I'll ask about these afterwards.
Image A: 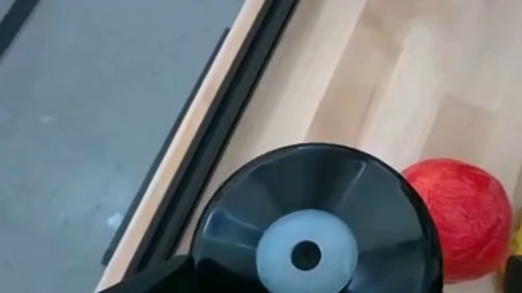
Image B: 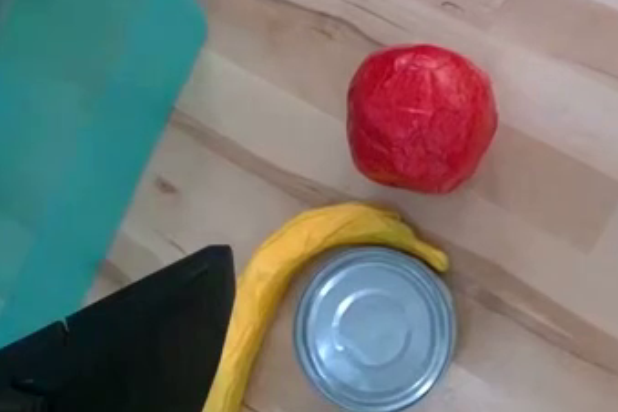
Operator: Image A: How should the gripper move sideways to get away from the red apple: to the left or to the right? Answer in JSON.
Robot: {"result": "left"}
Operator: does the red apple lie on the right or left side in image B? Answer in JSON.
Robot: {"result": "right"}
